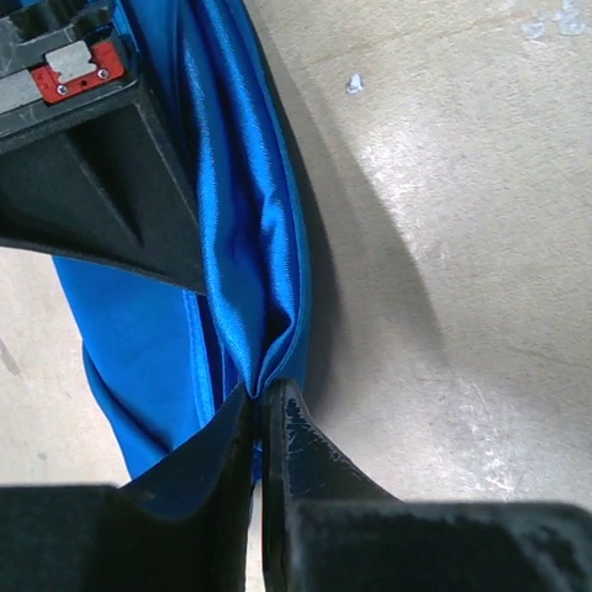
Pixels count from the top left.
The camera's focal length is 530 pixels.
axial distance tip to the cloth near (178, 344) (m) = 0.052
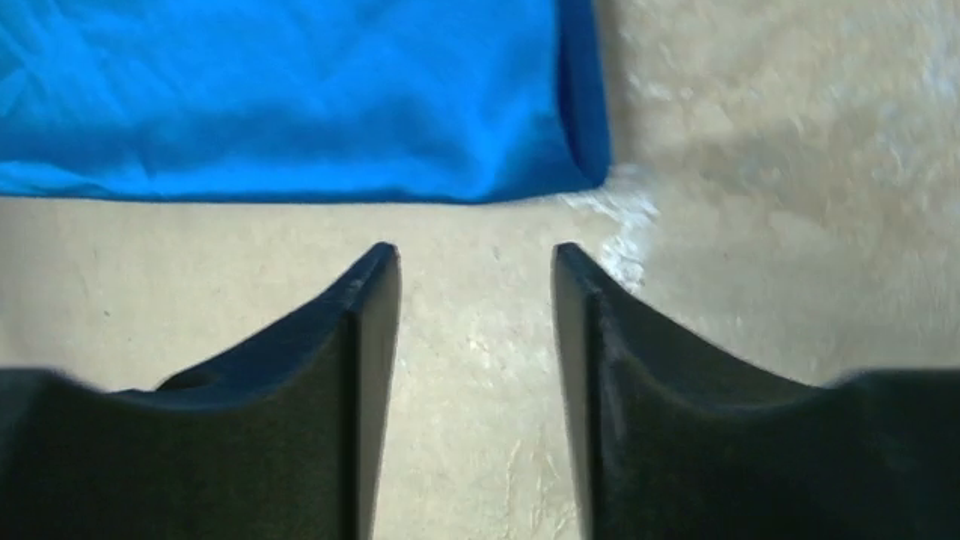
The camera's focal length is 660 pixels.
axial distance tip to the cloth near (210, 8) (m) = 0.126
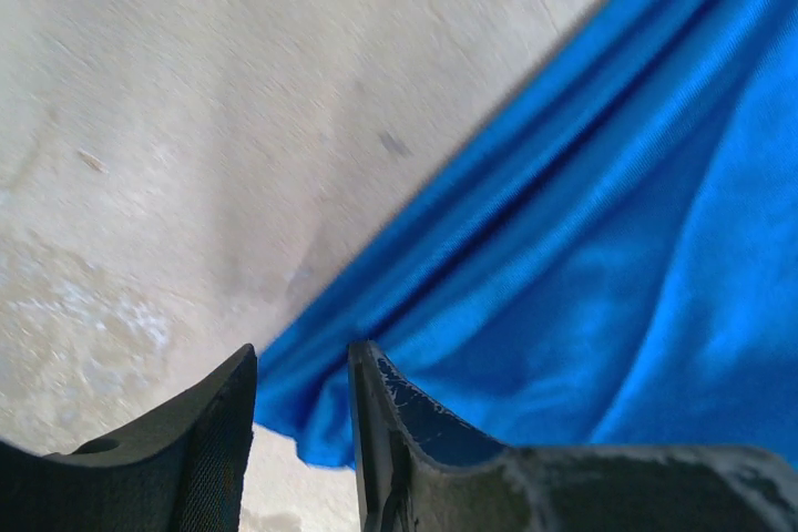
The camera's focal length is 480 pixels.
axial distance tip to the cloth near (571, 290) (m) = 0.022
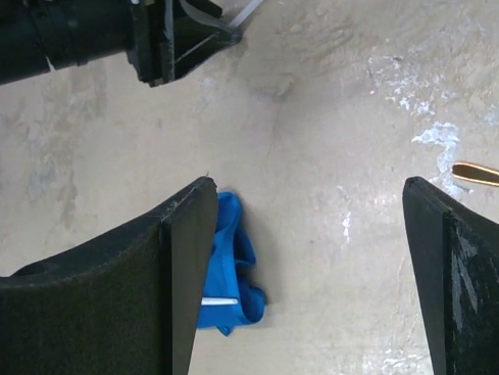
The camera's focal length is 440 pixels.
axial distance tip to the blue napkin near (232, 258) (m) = 0.067
